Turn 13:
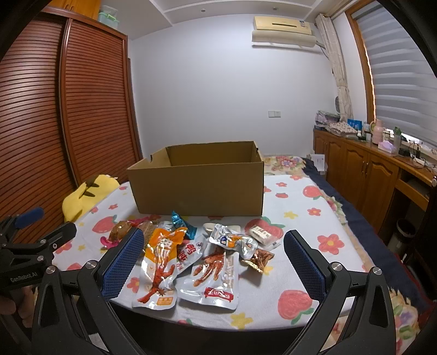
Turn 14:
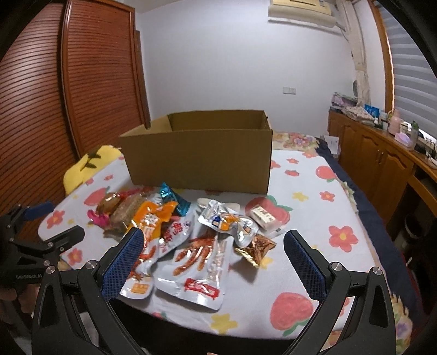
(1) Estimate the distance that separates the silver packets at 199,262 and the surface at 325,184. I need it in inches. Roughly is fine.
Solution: 12 in
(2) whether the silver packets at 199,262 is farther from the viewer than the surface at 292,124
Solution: nope
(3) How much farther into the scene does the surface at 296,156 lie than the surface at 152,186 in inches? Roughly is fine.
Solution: 3 in
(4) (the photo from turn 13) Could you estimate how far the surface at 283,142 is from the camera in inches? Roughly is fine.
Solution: 86 in
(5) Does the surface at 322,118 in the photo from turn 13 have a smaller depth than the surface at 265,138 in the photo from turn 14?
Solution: nope
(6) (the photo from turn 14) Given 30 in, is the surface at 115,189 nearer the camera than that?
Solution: yep
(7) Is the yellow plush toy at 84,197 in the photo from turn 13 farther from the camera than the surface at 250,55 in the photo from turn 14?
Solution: nope
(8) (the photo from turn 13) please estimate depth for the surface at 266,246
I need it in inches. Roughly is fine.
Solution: 11 in
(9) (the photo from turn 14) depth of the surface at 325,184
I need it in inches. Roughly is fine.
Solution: 12 in
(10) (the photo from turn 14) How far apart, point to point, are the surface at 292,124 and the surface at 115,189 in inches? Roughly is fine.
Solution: 88 in
